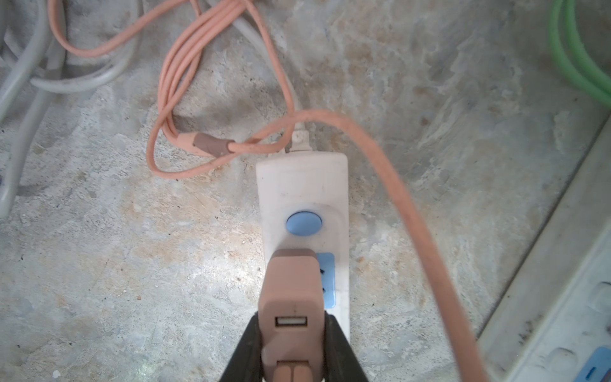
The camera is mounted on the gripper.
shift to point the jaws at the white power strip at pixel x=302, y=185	right: 0 inches and up: 2 inches
